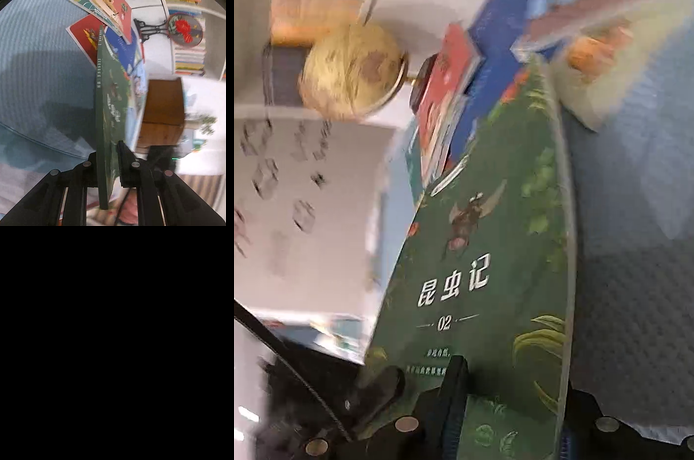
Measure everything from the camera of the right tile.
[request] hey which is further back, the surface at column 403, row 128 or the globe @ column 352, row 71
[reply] the surface at column 403, row 128
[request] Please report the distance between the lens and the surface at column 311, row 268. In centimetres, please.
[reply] around 169.9 centimetres
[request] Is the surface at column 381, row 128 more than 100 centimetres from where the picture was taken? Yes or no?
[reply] yes
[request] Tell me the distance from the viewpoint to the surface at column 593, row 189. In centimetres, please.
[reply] around 12.7 centimetres
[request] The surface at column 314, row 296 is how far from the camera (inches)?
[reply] around 65.8 inches
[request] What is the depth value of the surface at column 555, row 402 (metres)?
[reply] around 0.078 metres
